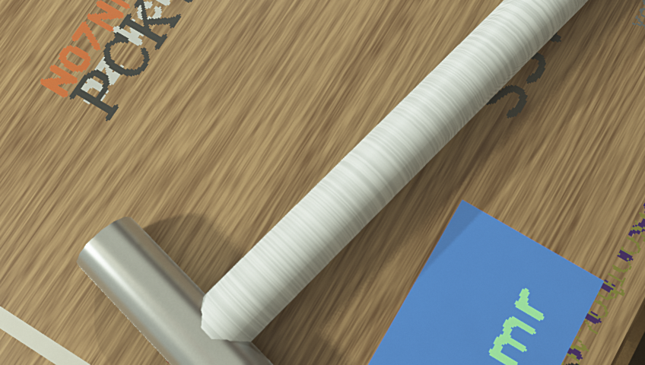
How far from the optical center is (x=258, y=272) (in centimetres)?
26.4

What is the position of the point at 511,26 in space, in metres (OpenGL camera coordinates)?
(0.075, 0.062, -0.284)

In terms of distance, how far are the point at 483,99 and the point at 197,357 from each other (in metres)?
0.147

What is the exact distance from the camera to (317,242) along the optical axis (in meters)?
0.268

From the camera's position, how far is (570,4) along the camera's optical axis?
290 millimetres

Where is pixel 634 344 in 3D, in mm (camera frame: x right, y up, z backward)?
(445, -231, -1027)

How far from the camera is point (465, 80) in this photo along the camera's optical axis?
0.280 metres

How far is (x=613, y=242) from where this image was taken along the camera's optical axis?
29.1cm

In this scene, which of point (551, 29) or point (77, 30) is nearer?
point (551, 29)

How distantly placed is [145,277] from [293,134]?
8.5 cm

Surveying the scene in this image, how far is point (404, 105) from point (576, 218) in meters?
0.085

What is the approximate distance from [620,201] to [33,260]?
24.0 centimetres

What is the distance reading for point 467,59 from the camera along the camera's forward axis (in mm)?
282

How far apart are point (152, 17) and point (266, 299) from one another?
136 millimetres

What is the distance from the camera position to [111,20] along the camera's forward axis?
31.4 cm

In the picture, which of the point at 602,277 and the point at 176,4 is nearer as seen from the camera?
the point at 602,277

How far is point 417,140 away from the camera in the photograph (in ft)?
0.904

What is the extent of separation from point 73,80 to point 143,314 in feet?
0.361

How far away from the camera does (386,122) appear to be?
281 millimetres

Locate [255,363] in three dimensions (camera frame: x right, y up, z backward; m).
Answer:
(-0.024, -0.066, -0.261)
